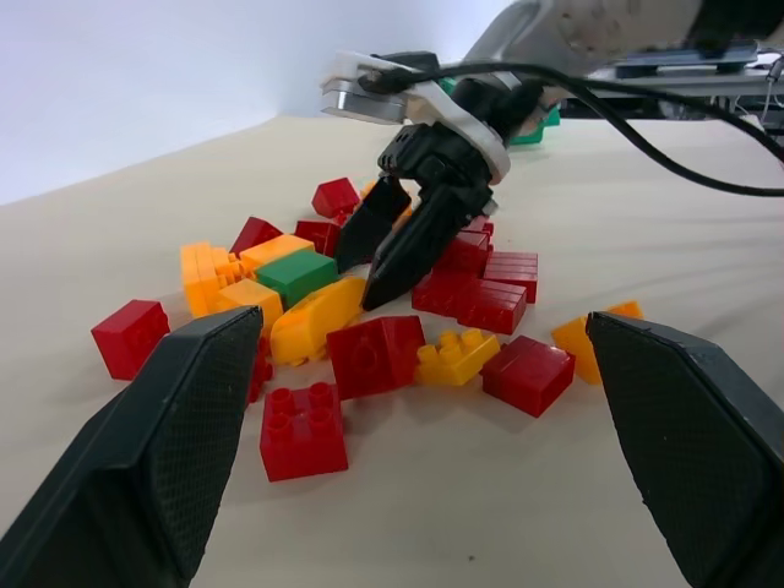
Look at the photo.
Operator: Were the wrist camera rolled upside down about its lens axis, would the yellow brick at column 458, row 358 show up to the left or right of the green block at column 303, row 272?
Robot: Left.
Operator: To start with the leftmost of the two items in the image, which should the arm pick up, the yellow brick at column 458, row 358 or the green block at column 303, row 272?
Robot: The green block.
